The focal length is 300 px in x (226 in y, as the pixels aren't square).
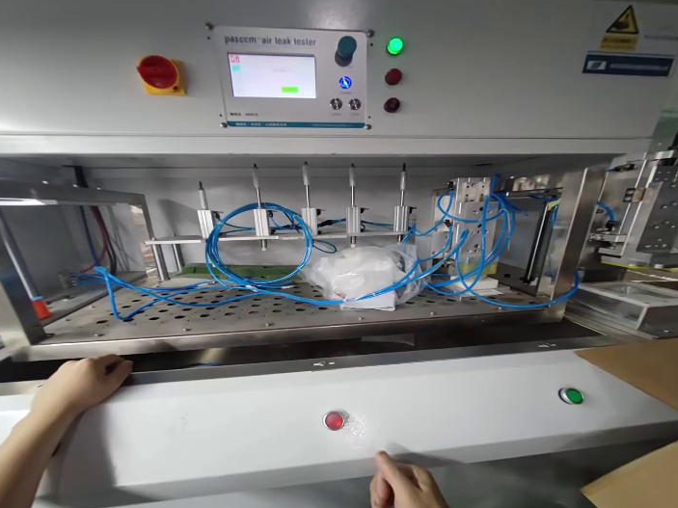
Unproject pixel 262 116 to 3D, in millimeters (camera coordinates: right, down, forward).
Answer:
(-149, -347, 621)

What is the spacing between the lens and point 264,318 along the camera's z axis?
1.970 feet

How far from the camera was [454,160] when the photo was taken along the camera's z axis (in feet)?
3.829

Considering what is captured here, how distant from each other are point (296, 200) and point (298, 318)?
25.23 inches

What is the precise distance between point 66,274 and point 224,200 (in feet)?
2.583

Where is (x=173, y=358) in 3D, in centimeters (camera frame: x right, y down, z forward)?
(-58.0, 48.3, 99.0)

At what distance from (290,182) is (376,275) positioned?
0.547 meters

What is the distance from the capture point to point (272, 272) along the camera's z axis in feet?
3.229

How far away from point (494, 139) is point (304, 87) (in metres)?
0.432

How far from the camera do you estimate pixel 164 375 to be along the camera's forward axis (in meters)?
0.488

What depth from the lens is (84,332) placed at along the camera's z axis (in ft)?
1.784

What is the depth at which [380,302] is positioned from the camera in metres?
0.637

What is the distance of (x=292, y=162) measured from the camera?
35.70 inches

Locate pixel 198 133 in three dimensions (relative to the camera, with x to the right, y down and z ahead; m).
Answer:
(-0.269, -0.301, 0.607)

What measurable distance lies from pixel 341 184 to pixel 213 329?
0.966 metres

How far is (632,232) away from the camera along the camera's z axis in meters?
0.650

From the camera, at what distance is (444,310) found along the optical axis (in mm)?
646

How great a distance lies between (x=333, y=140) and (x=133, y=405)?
692mm
